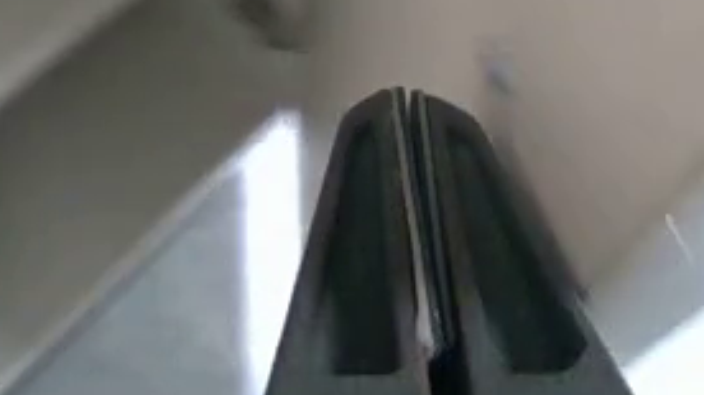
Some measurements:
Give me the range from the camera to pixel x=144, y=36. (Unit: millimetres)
760 mm

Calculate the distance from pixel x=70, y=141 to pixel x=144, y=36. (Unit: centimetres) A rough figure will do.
12 cm

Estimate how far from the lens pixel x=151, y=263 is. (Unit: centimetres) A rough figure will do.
83 cm

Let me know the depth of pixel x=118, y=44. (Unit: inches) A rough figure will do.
30 in

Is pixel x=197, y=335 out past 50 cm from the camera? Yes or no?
Yes

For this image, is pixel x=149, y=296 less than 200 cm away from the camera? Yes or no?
Yes

